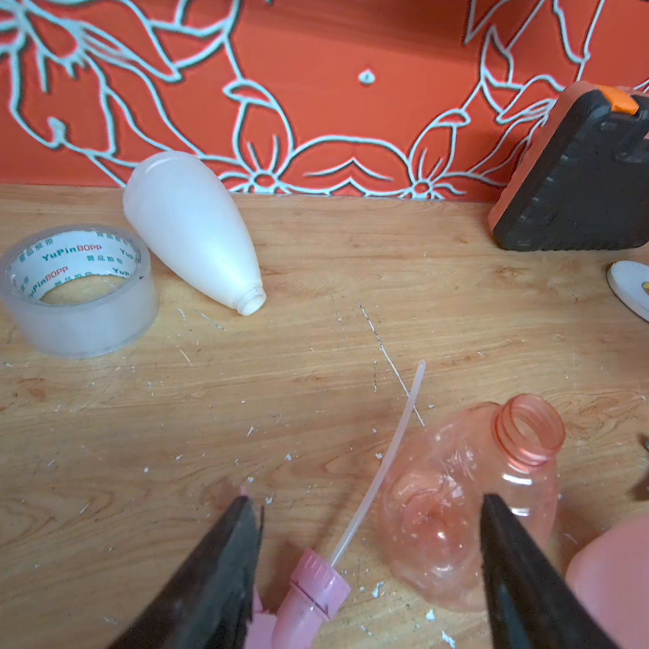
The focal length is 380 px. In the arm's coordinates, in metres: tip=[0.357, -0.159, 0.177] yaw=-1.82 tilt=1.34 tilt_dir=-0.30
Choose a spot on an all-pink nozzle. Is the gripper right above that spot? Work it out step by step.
All-pink nozzle: pixel (309, 593)
Going straight down, the gripper lands at: (312, 636)
Offset right in the picture ≈ -0.004 m
Offset up in the picture ≈ 0.015 m
Picture right, in the arm's axes = (cos(yaw), sin(yaw)) = (cos(-1.82), sin(-1.82)) = (-0.247, -0.969)
Picture up, in the arm's axes = (-sin(yaw), cos(yaw)) = (0.969, -0.247)
Move = offset right * picture right + offset up * picture up = -0.004 * (-0.247, -0.969) + 0.015 * (0.969, -0.247) = (0.016, 0.000) m
New position = tip + move = (0.357, -0.159) + (0.016, 0.000) = (0.373, -0.159) m
Length of the move = sqrt(0.016^2 + 0.000^2) = 0.016 m
Lined up (within 0.02 m)? 0.016 < 0.02, so yes
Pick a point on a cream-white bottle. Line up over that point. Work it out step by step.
Cream-white bottle: pixel (193, 227)
Going straight down, the gripper lands at: (312, 636)
Offset right in the picture ≈ -0.120 m
Offset up in the picture ≈ 0.208 m
Picture right, in the arm's axes = (cos(yaw), sin(yaw)) = (cos(-1.82), sin(-1.82)) = (-0.247, -0.969)
Picture up, in the arm's axes = (-sin(yaw), cos(yaw)) = (0.969, -0.247)
Move = offset right * picture right + offset up * picture up = -0.120 * (-0.247, -0.969) + 0.208 * (0.969, -0.247) = (0.231, 0.065) m
New position = tip + move = (0.357, -0.159) + (0.231, 0.065) = (0.588, -0.094) m
Length of the move = sqrt(0.231^2 + 0.065^2) = 0.240 m
Lined up before the move (within 0.02 m)? 0.240 >= 0.02, so no
